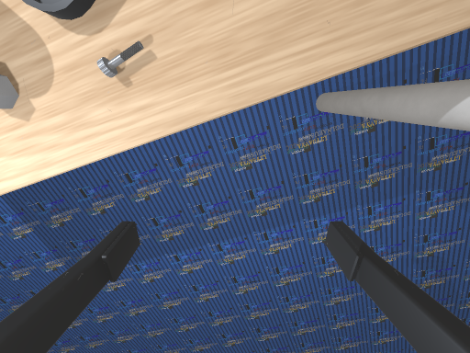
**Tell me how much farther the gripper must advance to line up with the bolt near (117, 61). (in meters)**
Around 0.163 meters to go.

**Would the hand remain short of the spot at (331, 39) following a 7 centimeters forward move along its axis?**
Yes.

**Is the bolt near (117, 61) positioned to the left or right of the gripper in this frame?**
Left, I think.

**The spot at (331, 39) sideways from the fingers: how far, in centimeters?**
From here, 10.9 centimeters to the right.

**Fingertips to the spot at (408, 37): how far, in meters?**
The fingertips are 0.282 meters from the spot at (408, 37).

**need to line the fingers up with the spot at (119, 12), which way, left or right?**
My answer: left.

